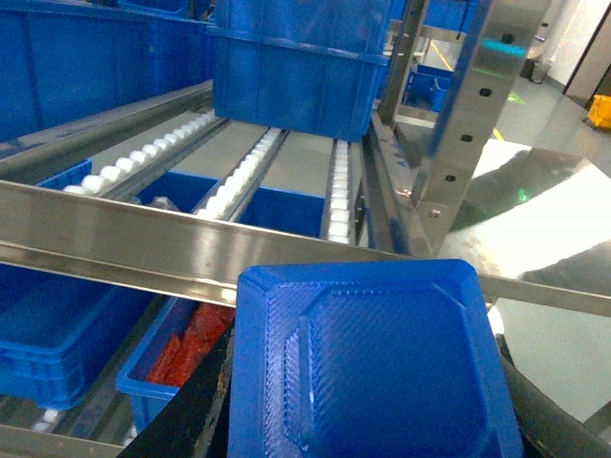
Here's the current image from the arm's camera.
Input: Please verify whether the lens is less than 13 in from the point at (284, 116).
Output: No.
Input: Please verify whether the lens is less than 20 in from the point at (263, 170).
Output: No.
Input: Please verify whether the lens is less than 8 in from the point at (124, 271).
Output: No.
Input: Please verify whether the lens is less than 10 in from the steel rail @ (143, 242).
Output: No.
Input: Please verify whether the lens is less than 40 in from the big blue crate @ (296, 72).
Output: Yes.
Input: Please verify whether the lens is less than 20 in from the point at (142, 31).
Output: No.
